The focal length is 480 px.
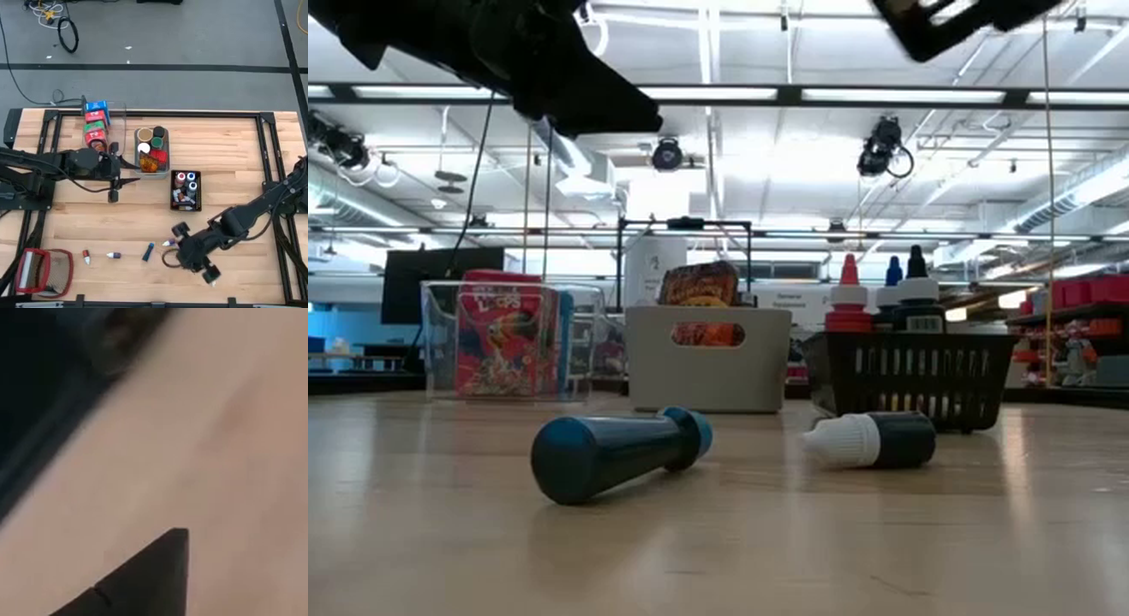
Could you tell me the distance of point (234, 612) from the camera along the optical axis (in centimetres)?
22.0

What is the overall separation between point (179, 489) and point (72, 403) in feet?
0.245

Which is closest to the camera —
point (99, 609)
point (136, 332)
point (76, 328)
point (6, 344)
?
point (99, 609)

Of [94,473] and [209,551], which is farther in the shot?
[94,473]

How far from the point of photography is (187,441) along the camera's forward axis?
24.8cm

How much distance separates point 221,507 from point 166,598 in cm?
15.9

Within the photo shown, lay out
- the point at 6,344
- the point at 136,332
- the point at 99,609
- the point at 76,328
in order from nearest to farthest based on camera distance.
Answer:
the point at 99,609 < the point at 76,328 < the point at 136,332 < the point at 6,344

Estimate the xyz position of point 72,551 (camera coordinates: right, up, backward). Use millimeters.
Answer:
(-39, -44, -241)

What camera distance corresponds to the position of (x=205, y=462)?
243 millimetres

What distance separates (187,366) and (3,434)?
0.106m

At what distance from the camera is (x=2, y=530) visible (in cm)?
24.9

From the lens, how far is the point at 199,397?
0.832 feet

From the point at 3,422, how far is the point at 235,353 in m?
0.132

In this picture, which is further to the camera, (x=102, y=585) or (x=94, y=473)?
(x=94, y=473)

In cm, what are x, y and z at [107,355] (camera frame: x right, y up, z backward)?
(-2.2, 5.2, -24.0)

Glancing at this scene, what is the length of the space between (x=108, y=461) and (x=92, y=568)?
0.054 metres

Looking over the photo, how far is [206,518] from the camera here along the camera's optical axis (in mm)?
235

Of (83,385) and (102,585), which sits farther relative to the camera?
(83,385)

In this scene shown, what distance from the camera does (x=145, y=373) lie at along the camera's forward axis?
0.861ft

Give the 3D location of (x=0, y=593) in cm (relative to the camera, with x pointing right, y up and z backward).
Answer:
(-7.2, -6.3, -24.0)

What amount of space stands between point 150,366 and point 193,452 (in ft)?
0.180

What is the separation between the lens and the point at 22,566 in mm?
242

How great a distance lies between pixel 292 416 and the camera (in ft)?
0.795
